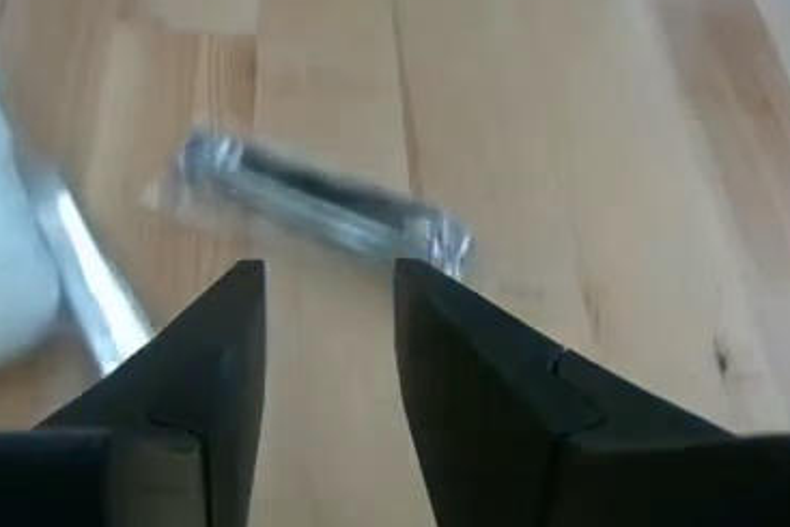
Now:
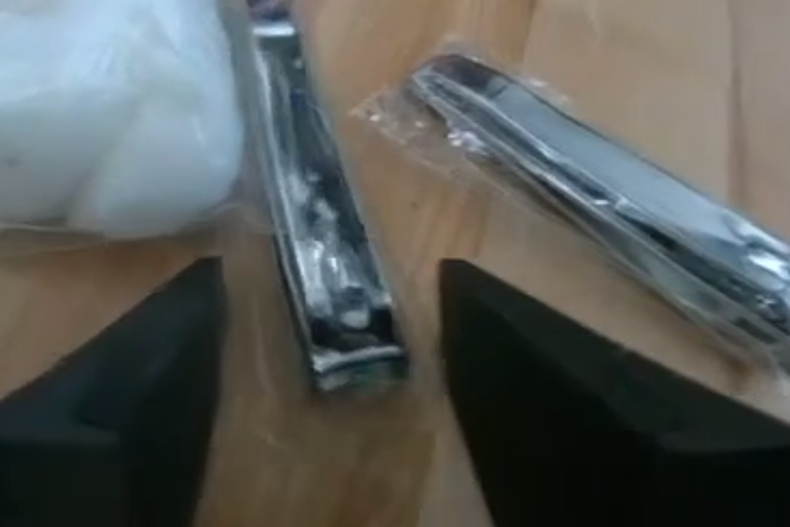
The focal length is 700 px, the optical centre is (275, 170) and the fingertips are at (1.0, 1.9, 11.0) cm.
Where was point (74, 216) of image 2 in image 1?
out of view
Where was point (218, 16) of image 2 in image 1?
[15, 182]
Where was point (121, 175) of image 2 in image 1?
out of view
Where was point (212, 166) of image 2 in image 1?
[35, 302]
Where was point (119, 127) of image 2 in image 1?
out of view
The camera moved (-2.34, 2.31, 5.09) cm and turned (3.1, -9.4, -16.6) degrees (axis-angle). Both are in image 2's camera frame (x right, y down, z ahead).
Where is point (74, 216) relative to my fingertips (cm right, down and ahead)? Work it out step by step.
In image 1: out of view, so can't triangulate
Estimated depth: about 10.2 cm
Right of the camera = (x - centre x) * depth / focal length = (74 - 275) * 10.2 / 700 = -2.9 cm
Down from the camera = (y - centre y) * depth / focal length = (216 - 170) * 10.2 / 700 = 0.7 cm
Offset = (right, down, depth) - fingertips = (-2.9, 0.7, 10.2) - (1.0, 1.9, 11.0) = (-3.9, -1.2, -0.8) cm
Between the fingers? maybe
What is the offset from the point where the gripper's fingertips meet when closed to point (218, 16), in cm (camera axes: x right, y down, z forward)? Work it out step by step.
In image 1: (15, 182)
Lens distortion: small
Without the rotation = (15, 182) rotated by (-3.1, 9.4, 16.6) degrees = (139, 163)
Shift in y = 163 - 16 = 147 px
Pixels from centre = 163 - 170 = -7 px
Depth = (focal length * move down - pixels from centre * move ahead) / shift = (700 * 2.31 - (-7) * 5.09) / 147 = (1617 - (-35.63)) / 147 = 1652.63 / 147 = 11.2 cm
Right of the camera = (x - centre x) * depth / focal length = (218 - 275) * 11.2 / 700 = -0.9 cm
Down from the camera = (y - centre y) * depth / focal length = (16 - 170) * 11.2 / 700 = -2.5 cm
Offset = (right, down, depth) - fingertips = (-0.9, -2.5, 11.2) - (1.0, 1.9, 11.0) = (-1.9, -4.4, 0.2) cm
Between the fingers? no
